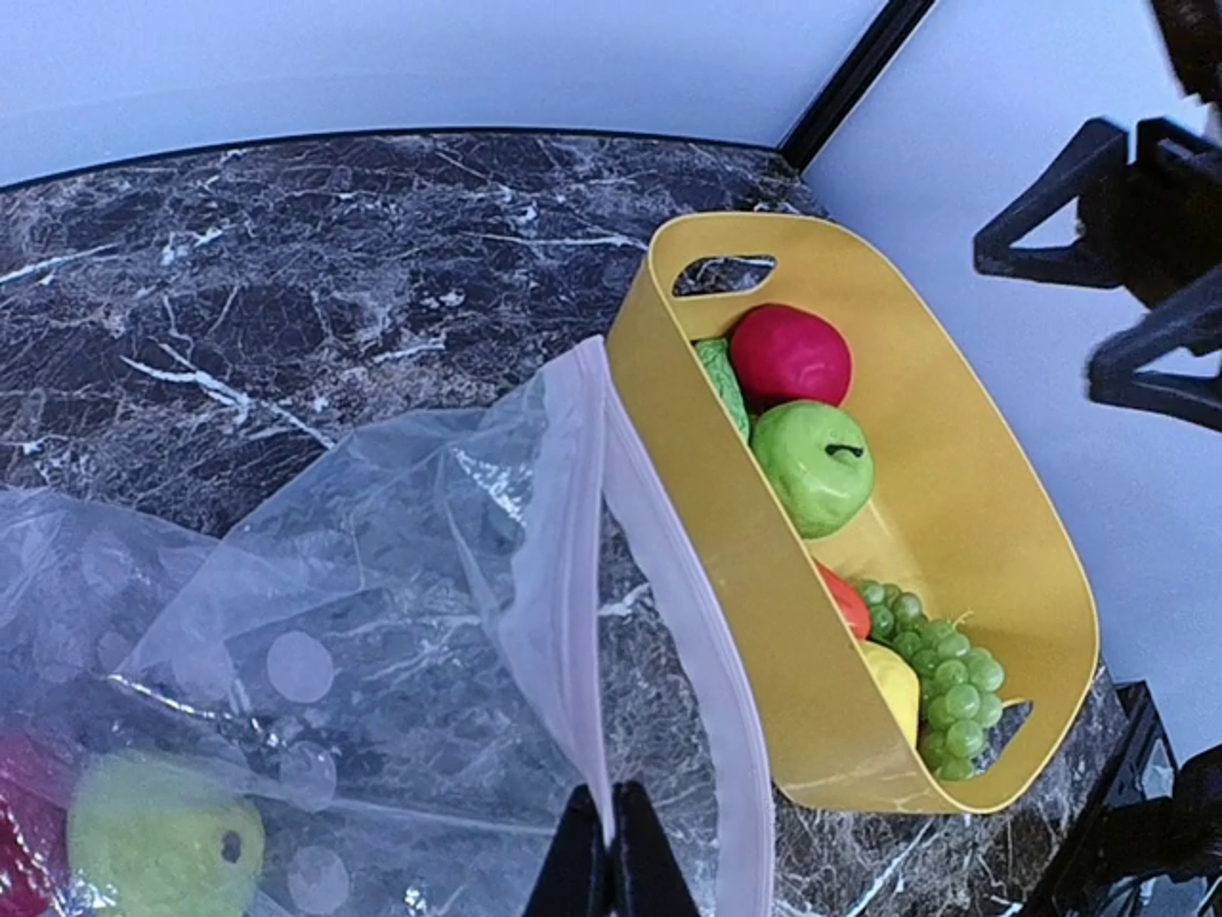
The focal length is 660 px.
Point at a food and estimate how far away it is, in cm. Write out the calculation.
Location: (812, 453)
Endpoints: (786, 405), (850, 518)
Span in pixels = √((850 - 786)² + (518 - 405)²) = 130 px
True span ≈ 7.1 cm
Depth = focal length · true span / span in pixels = 660 · 7.1 / 130 = 36.0 cm
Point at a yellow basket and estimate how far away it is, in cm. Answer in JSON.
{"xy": [957, 526], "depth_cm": 37.0}
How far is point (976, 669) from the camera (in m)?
0.275
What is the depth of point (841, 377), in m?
0.390
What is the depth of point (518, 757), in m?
0.262
